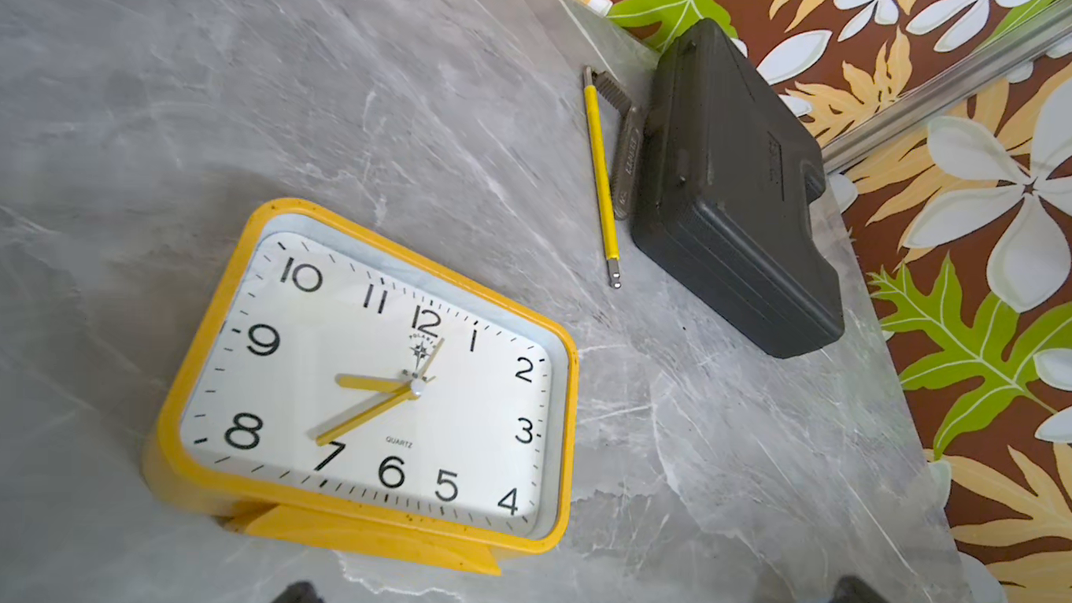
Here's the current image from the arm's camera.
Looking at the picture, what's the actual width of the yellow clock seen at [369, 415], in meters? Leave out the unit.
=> 0.145
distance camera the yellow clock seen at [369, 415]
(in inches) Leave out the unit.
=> 7.6
